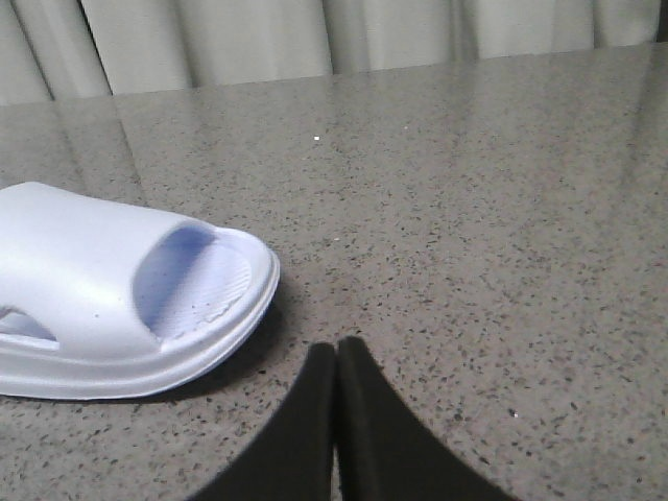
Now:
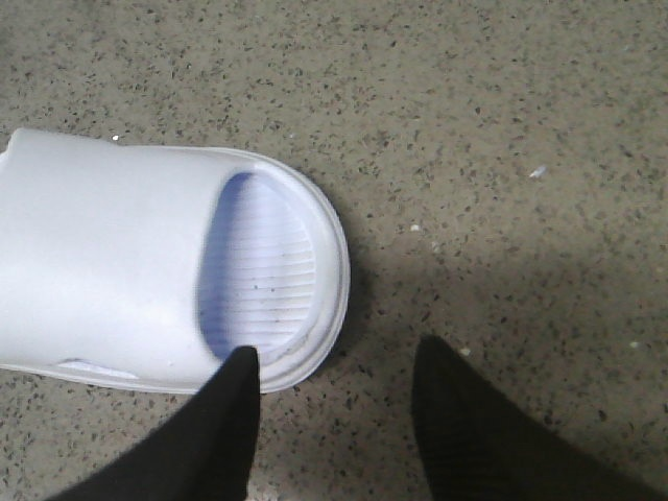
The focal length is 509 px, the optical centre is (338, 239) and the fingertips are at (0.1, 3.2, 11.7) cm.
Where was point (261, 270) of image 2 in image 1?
[202, 297]
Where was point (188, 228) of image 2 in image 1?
[139, 243]
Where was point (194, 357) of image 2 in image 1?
[121, 310]
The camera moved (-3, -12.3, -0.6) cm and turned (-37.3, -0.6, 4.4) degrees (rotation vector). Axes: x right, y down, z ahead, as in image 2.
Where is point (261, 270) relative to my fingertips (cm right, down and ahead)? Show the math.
Match in image 1: (202, 297)
Lens distortion: small
Corrected for the turn = (202, 297) rotated by (37.3, 0.6, -4.4) degrees = (179, -51)
Disparity in y = -51 - 270 = -321 px
Pixels from centre = -51 - 239 = -290 px
Depth = (focal length * move down - pixels from centre * move ahead) / disparity = (509 * (-12.3) - (-290) * (-0.6)) / (-321) = (-6260.7 - 174) / (-321) = -6434.7 / (-321) = 20.0 cm
Right of the camera = (x - centre x) * depth / focal length = (261 - 338) * 20.0 / 509 = -3.0 cm
Down from the camera = (y - centre y) * depth / focal length = (270 - 239) * 20.0 / 509 = 1.2 cm
Offset = (right, down, depth) - fingertips = (-3.0, 1.2, 20.0) - (0.1, 3.2, 11.7) = (-3.1, -2.0, 8.3) cm
Between the fingers? no
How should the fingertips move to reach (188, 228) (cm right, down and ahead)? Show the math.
Match in image 1: (139, 243)
Lens distortion: small
Corrected for the turn = (139, 243) rotated by (37.3, 0.6, -4.4) degrees = (85, -119)
Disparity in y = -119 - 228 = -347 px
Pixels from centre = -119 - 239 = -358 px
Depth = (focal length * move down - pixels from centre * move ahead) / disparity = (509 * (-12.3) - (-358) * (-0.6)) / (-347) = (-6260.7 - 214.8) / (-347) = -6475.5 / (-347) = 18.7 cm
Right of the camera = (x - centre x) * depth / focal length = (188 - 338) * 18.7 / 509 = -5.5 cm
Down from the camera = (y - centre y) * depth / focal length = (228 - 239) * 18.7 / 509 = -0.4 cm
Offset = (right, down, depth) - fingertips = (-5.5, -0.4, 18.7) - (0.1, 3.2, 11.7) = (-5.6, -3.6, 7.0) cm
Between the fingers? no
